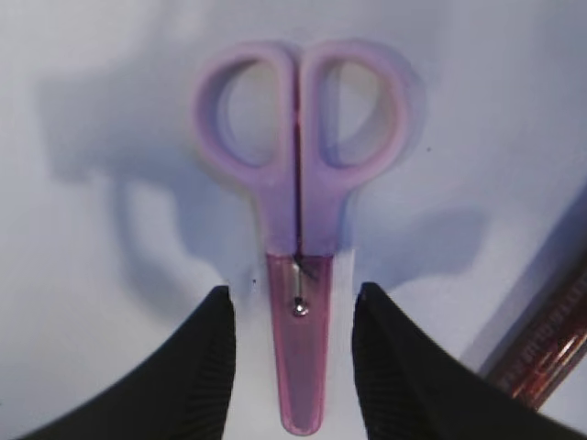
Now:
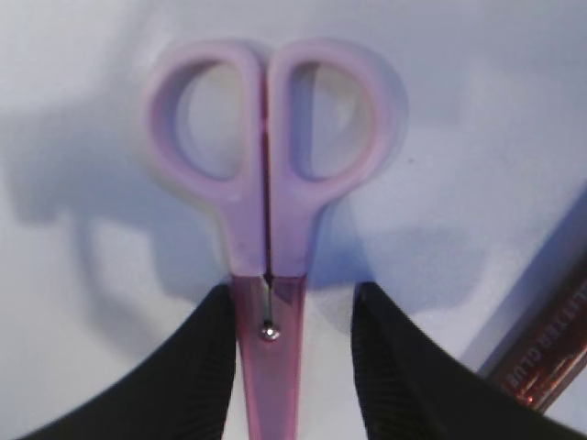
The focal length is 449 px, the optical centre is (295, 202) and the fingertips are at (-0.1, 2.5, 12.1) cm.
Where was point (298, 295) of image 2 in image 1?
[326, 274]
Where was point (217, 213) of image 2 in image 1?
[253, 196]
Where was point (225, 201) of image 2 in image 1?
[260, 186]
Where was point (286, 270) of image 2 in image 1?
[315, 250]
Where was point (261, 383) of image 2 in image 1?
[291, 357]
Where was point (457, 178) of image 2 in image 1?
[471, 165]
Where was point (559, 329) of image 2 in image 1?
[564, 315]
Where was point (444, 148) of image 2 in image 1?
[459, 137]
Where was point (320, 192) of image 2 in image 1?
[346, 179]
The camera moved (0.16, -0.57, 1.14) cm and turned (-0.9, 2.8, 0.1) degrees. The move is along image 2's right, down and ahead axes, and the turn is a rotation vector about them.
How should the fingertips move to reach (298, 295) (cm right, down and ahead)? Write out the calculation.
In image 1: (326, 274)
Lens distortion: small
Corrected for the turn = (326, 274) rotated by (0.9, -2.8, -0.1) degrees = (304, 267)
Parallax in y = 267 − 295 = -28 px
Pixels from centre = 267 − 202 = 65 px
Depth = (focal length × move down − pixels from centre × move ahead) / parallax = (449 × (-0.57) − 65 × 1.14) / (-28) = (-255.93 − 74.1) / (-28) = -330.03 / (-28) = 11.8 cm
Right of the camera = (x − centre x) × depth / focal length = (298 − 295) × 11.8 / 449 = 0.1 cm
Down from the camera = (y − centre y) × depth / focal length = (295 − 202) × 11.8 / 449 = 2.4 cm
Offset = (right, down, depth) − fingertips = (0.1, 2.4, 11.8) − (-0.1, 2.5, 12.1) = (0.2, -0.1, -0.3) cm
Would closing now pinch that exact spot? yes
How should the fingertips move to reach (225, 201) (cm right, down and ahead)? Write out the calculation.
In image 1: (260, 186)
Lens distortion: small
Corrected for the turn = (260, 186) rotated by (0.9, -2.8, -0.1) degrees = (238, 179)
Parallax in y = 179 − 201 = -22 px
Pixels from centre = 179 − 202 = -23 px
Depth = (focal length × move down − pixels from centre × move ahead) / parallax = (449 × (-0.57) − (-23) × 1.14) / (-22) = (-255.93 − (-26.22)) / (-22) = -229.71 / (-22) = 10.4 cm
Right of the camera = (x − centre x) × depth / focal length = (225 − 295) × 10.4 / 449 = -1.6 cm
Down from the camera = (y − centre y) × depth / focal length = (201 − 202) × 10.4 / 449 = 0.0 cm
Offset = (right, down, depth) − fingertips = (-1.6, 0.0, 10.4) − (-0.1, 2.5, 12.1) = (-1.5, -2.5, -1.7) cm
Would closing now pinch that exact spot? no
